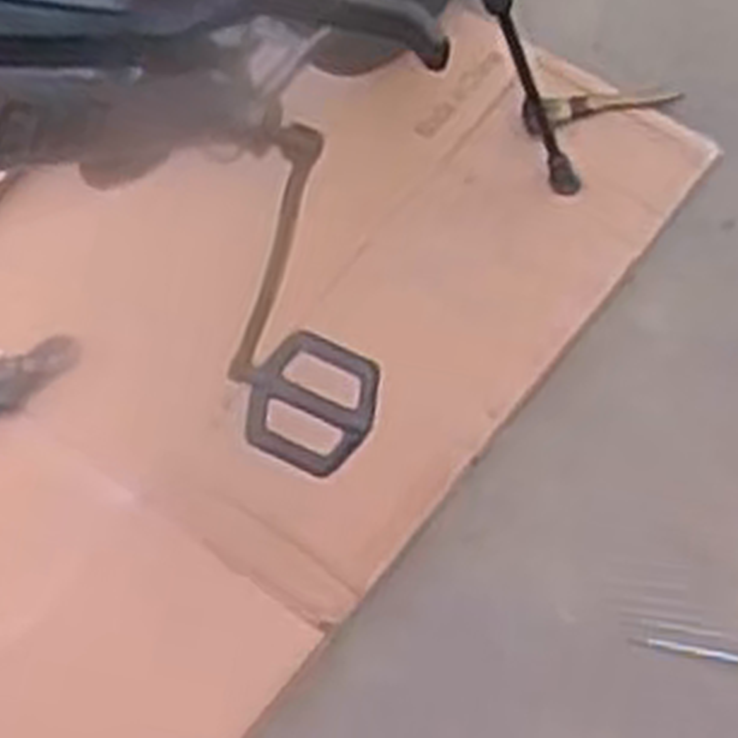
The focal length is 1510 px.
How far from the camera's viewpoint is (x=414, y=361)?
1.26 m

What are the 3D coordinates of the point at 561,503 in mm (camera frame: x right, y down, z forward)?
(153, 107, 1197)

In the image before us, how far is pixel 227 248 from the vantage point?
124.9 cm

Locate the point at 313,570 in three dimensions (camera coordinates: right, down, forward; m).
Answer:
(-0.044, 0.161, 1.201)

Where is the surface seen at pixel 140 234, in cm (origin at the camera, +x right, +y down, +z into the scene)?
(-19.0, -11.2, 126.4)

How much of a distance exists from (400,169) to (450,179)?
0.150 ft

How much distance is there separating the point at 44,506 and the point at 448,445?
0.34 meters

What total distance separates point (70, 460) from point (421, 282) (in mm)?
332

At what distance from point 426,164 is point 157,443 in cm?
34.9

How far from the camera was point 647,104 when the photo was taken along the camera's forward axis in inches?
54.72

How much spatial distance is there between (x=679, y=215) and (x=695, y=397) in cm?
19.0

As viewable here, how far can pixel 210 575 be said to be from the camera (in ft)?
3.97

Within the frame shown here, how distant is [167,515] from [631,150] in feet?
1.73

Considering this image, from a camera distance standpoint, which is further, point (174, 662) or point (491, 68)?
point (491, 68)

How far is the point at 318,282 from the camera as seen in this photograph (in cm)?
128.1

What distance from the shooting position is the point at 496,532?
3.908 feet

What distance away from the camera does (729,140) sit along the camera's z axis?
1379 mm

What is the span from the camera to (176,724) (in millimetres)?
1173

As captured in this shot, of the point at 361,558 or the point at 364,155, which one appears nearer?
the point at 361,558

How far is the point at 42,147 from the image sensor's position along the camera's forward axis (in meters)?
0.83
